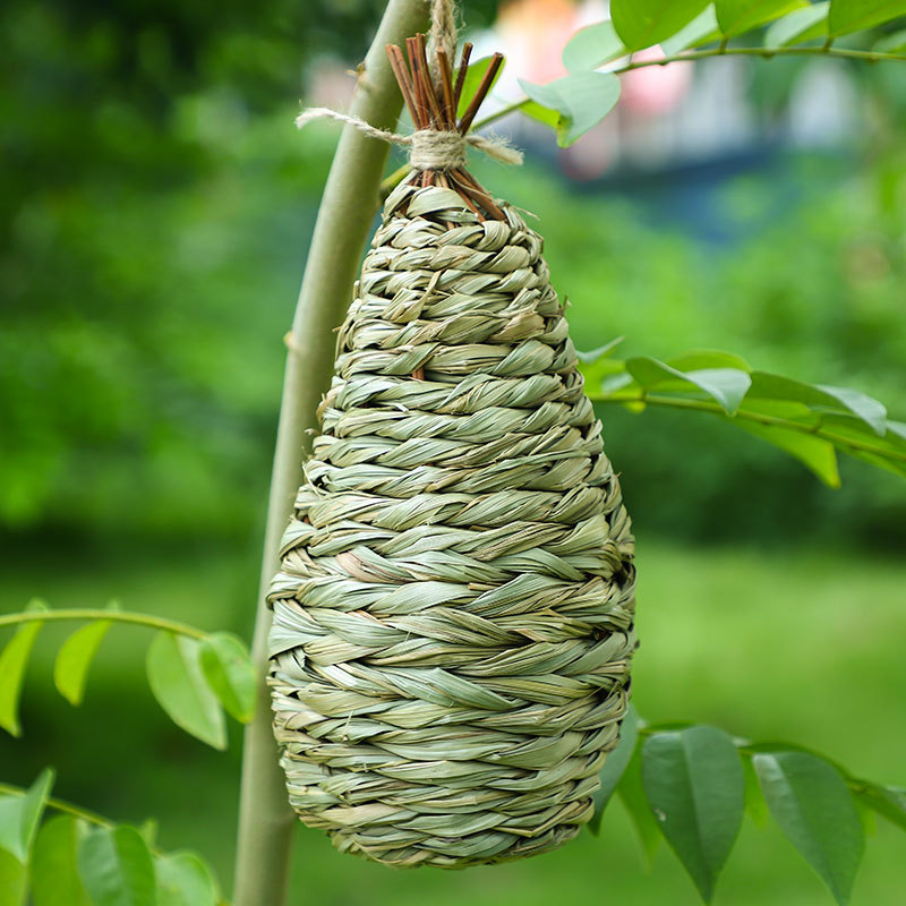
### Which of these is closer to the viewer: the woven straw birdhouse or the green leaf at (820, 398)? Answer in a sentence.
The woven straw birdhouse is nearer the lens.

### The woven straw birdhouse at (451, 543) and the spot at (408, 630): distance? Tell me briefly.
3 cm

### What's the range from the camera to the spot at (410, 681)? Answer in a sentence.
It's roughly 42 cm from the lens.

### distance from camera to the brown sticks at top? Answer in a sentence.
That's 44 cm.

